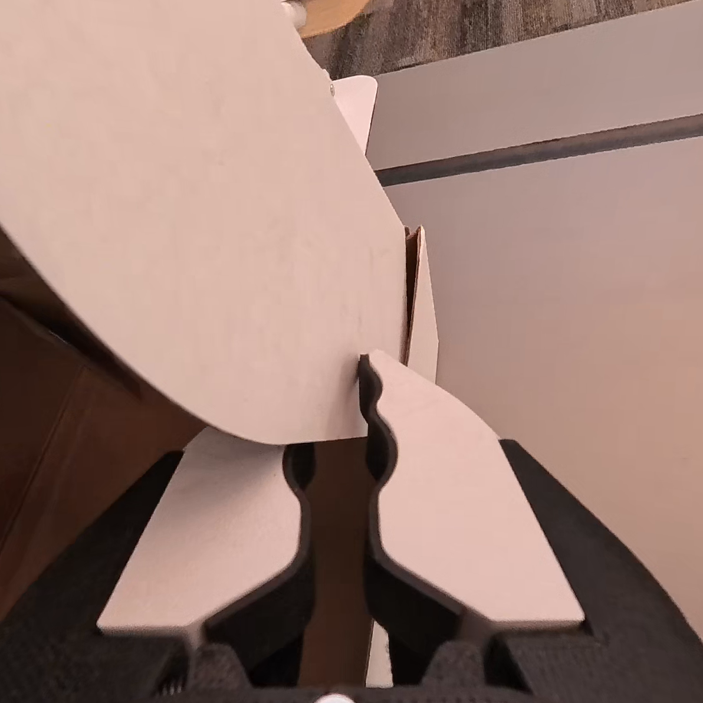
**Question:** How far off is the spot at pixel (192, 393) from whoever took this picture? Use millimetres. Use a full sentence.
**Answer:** In camera coordinates, the spot at pixel (192, 393) has a depth of 72 millimetres.

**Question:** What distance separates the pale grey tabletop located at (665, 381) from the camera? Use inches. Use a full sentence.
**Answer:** The camera is separated from the pale grey tabletop located at (665, 381) by 10.6 inches.

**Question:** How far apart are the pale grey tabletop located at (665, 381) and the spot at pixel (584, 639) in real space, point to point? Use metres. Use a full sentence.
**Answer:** Measured point to point, the pale grey tabletop located at (665, 381) and the spot at pixel (584, 639) are 0.256 metres apart.

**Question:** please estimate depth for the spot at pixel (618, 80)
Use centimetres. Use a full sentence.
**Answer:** The spot at pixel (618, 80) has a depth from the camera of 42.1 centimetres.

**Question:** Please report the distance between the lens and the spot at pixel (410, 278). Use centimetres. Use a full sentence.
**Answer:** From the lens, the spot at pixel (410, 278) is about 21.3 centimetres away.

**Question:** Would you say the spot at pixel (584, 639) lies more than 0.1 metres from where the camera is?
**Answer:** no

